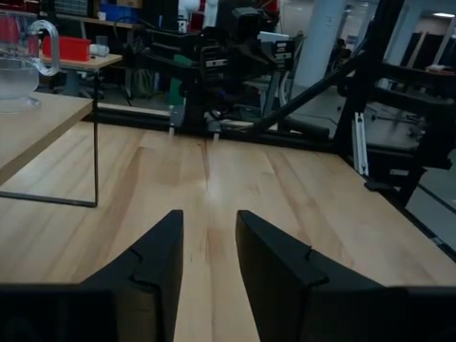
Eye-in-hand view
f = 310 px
The left-right offset of the handle with respect to the end effector is 139 millimetres to the left.
Projected onto the approach axis, the distance from the fingertips to the handle comes to 198 millimetres.
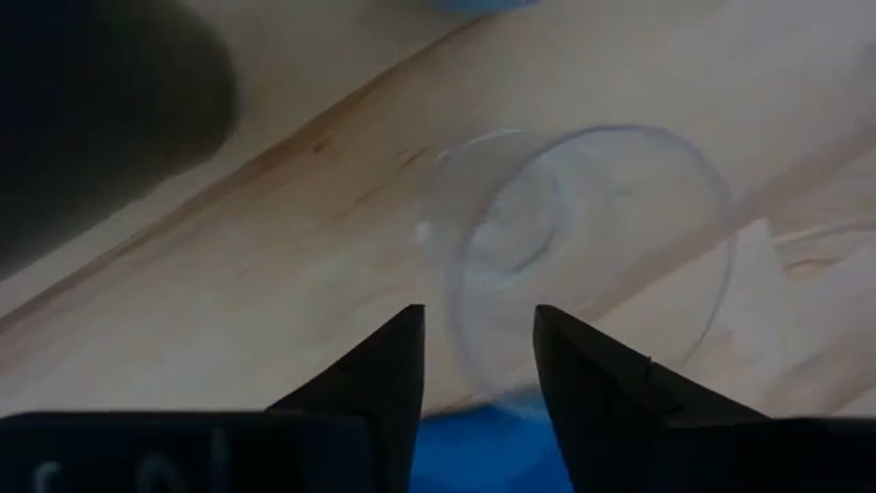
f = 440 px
The left-right offset of the blue cloth located at x=487, y=452 with respect to the end effector is 13 millimetres to the right.
Projected onto the approach axis, the distance from the fingertips to the blue cloth located at x=487, y=452 comes to 75 millimetres.
